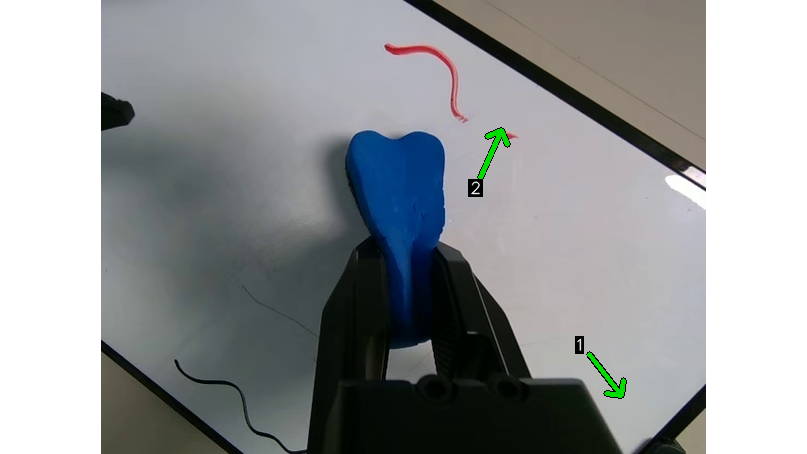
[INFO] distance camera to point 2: 0.18 meters
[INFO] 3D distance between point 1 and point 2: 0.14 meters
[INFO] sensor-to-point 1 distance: 0.18 meters
